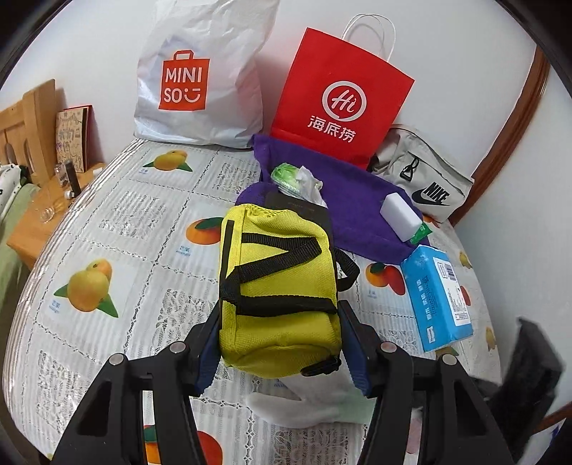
From the camera's viewpoint, the farther of the blue tissue pack located at (435, 297) and the yellow pouch located at (275, 282) is the blue tissue pack.
The camera is separated from the white sponge block located at (400, 214) by 344 mm.
The white MINISO bag located at (200, 74) lies at roughly 228 mm from the camera.
From the lens, the point at (185, 76) is about 226 mm away.
Of the red paper bag located at (343, 96) and the fruit-print tablecloth located at (118, 250), the one in front from the camera's view is the fruit-print tablecloth.
Out of the point at (425, 367) and the point at (254, 134), the one further from the camera is the point at (254, 134).
